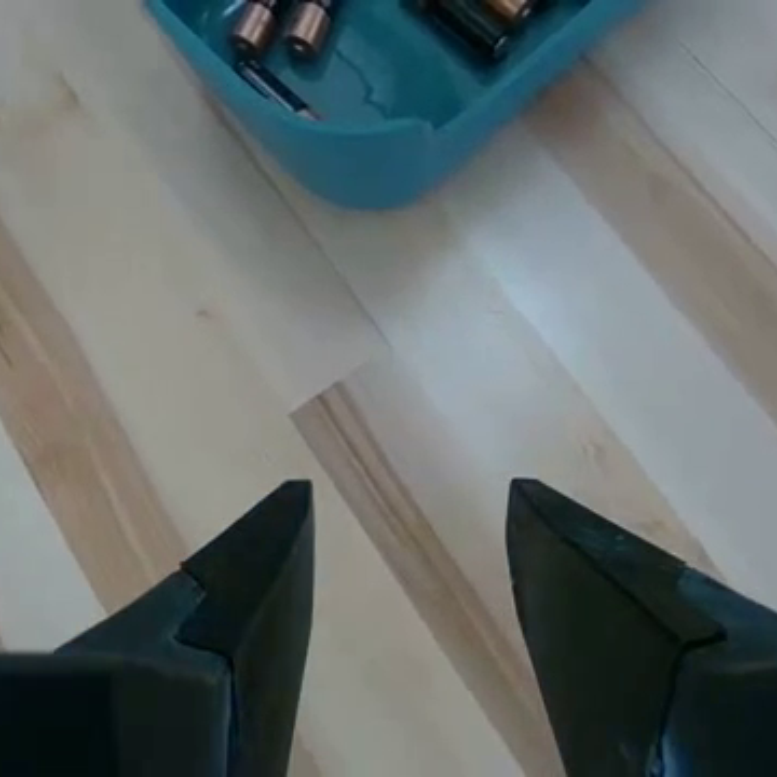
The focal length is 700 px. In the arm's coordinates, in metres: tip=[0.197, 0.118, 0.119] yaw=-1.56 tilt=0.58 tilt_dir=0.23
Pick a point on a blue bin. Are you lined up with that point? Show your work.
Blue bin: at (409, 100)
Where the gripper would land: (427, 532)
Offset right in the image ≈ -0.002 m
Offset up in the image ≈ 0.158 m
Image right, in the arm's axes = (cos(yaw), sin(yaw)) = (cos(-1.56), sin(-1.56)) = (0.011, -1.000)
Image up, in the arm's axes = (-sin(yaw), cos(yaw)) = (1.000, 0.011)
Move = offset right × image right + offset up × image up = -0.002 × (0.011, -1.000) + 0.158 × (1.000, 0.011) = (0.158, 0.004) m
Target = tip + move = (0.197, 0.118) + (0.158, 0.004) = (0.355, 0.122) m
Distance to move = √(0.158² + 0.004²) = 0.158 m
Lined up (within 0.02 m)? 0.158 ≥ 0.02, so no
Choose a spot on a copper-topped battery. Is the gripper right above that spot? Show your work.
Copper-topped battery: at (309, 42)
Where the gripper would land: (427, 532)
Offset right in the image ≈ -0.038 m
Offset up in the image ≈ 0.179 m
Image right, in the arm's axes = (cos(yaw), sin(yaw)) = (cos(-1.56), sin(-1.56)) = (0.011, -1.000)
Image up, in the arm's axes = (-sin(yaw), cos(yaw)) = (1.000, 0.011)
Move = offset right × image right + offset up × image up = -0.038 × (0.011, -1.000) + 0.179 × (1.000, 0.011) = (0.179, 0.040) m
Target = tip + move = (0.197, 0.118) + (0.179, 0.040) = (0.376, 0.158) m
Distance to move = √(0.179² + 0.040²) = 0.183 m
Lined up (within 0.02 m)? 0.183 ≥ 0.02, so no
